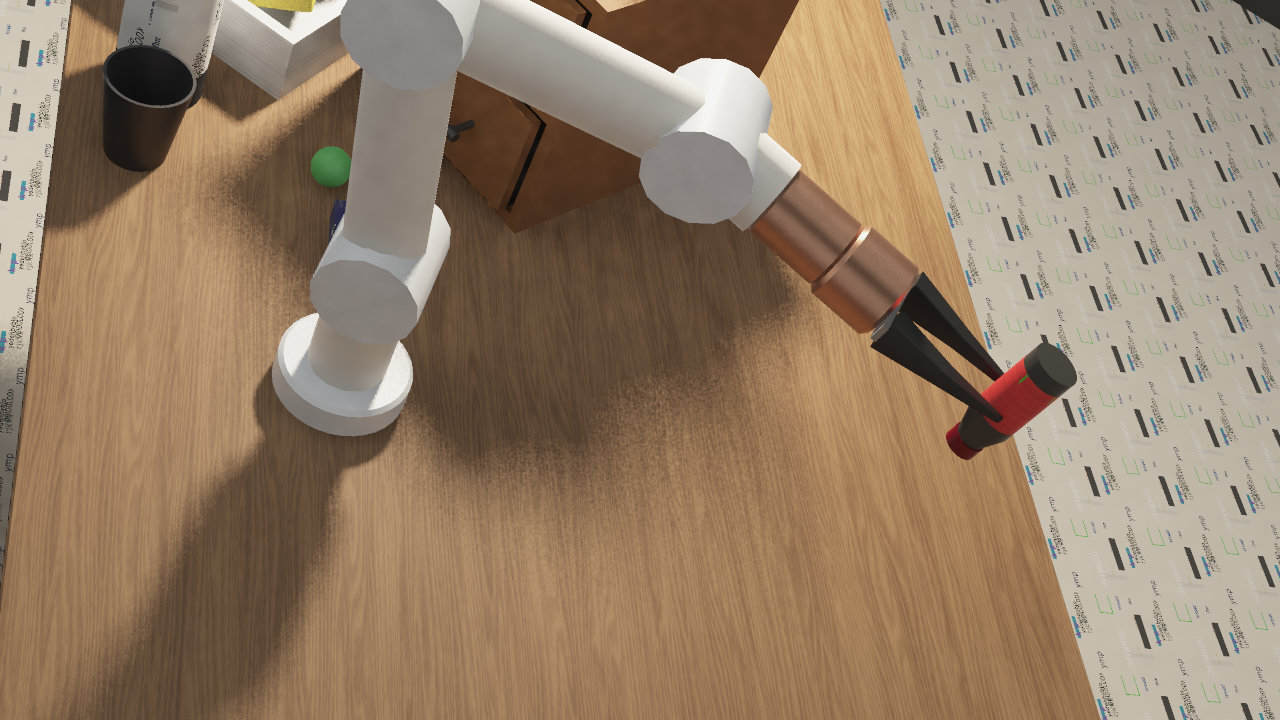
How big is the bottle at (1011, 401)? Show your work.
Actual span ≈ 12.4 cm
Edge pixels: (952, 450), (1066, 356)
Span in pixels = √((1066 - 952)² + (450 - 356)²) = 148 px
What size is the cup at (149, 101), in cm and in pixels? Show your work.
Actual span ≈ 11.5 cm
Edge pixels: (149, 46), (149, 170)
Span in pixels = 170 - 46 = 124 px
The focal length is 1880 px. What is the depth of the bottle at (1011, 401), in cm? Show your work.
Depth = focal length × actual span / span in pixels = 1880 × 12.4 / 148 = 157.5 cm
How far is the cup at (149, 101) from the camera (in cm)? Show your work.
Depth = focal length × actual span / span in pixels = 1880 × 11.5 / 124 = 174.4 cm
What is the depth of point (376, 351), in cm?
160.0
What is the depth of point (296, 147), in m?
1.858
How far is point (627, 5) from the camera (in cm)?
169.8
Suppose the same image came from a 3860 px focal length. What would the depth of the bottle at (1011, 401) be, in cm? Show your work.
Depth = focal length × actual span / span in pixels = 3860 × 12.4 / 148 = 323.4 cm
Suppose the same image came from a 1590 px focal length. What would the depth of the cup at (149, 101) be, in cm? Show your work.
Depth = focal length × actual span / span in pixels = 1590 × 11.5 / 124 = 147.5 cm
